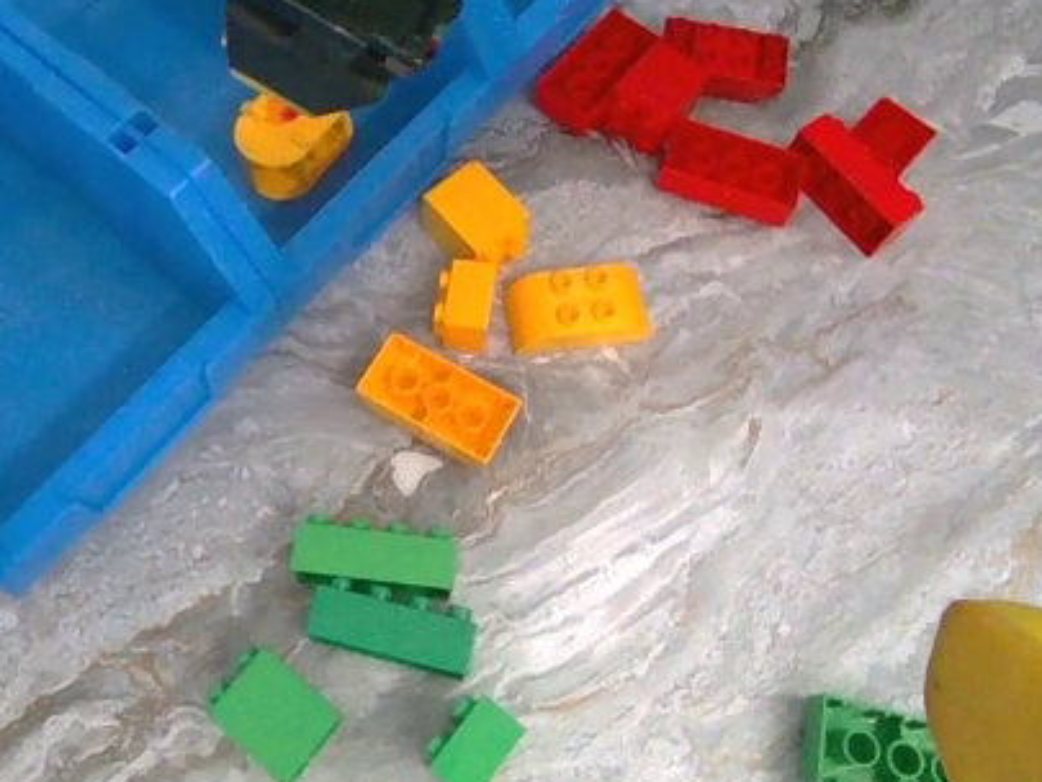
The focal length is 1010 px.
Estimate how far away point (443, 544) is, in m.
0.395
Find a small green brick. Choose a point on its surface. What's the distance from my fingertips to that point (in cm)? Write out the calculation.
Where the fingertips would meet: pixel (417, 664), depth ~ 9.3 cm
Small green brick: pixel (418, 631), depth ~ 38.0 cm
Forward = object depth - fingertip depth = 38.0 - 9.3 = 28.7 cm
Right of the fingertips ~ 0.4 cm
Down from the fingertips ~ 9.6 cm
Distance = sqrt(forward**2 + right**2 + down**2) = sqrt(28.7**2 + 0.4**2 + 9.6**2) = 30.3 cm
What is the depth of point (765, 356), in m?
0.460
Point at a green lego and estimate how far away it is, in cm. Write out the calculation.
Pixel: (268, 708)
Edge pixels: (232, 679), (315, 752)
Apparent size = sqrt((315 - 232)**2 + (752 - 679)**2) = 111 px
Actual size ~ 4.0 cm
Distance = focal length * actual size / apparent size = 1010 * 4.0 / 111 = 36.4 cm
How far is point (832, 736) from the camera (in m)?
0.376
